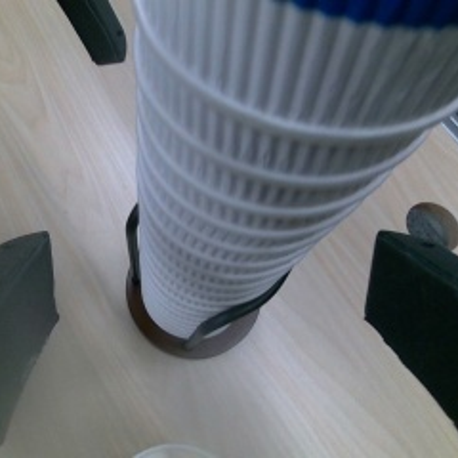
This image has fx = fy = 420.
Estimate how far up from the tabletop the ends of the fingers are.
226mm.
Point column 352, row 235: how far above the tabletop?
0mm.
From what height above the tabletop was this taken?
332mm.
